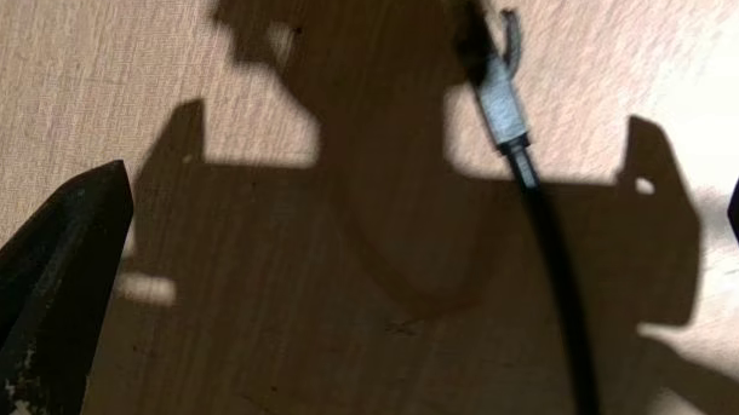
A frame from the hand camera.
**Question:** Identify the one closer to the camera: the spot at x=715, y=184 or the spot at x=172, y=182. Return JSON.
**Answer:** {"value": "spot at x=715, y=184"}

**Question:** Identify the one closer to the camera: the spot at x=55, y=259 or the spot at x=536, y=330. Return JSON.
**Answer:** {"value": "spot at x=55, y=259"}

**Question:** Is the spot at x=10, y=104 less than 50 cm away from where the picture was taken? Return JSON.
**Answer:** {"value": true}

**Question:** Range to the spot at x=561, y=375? Use cm. Return JSON.
**Answer:** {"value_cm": 19.3}

**Question:** What is the distance between the camera and the spot at x=411, y=278? Use cm. Return JSON.
**Answer:** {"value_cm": 19.8}

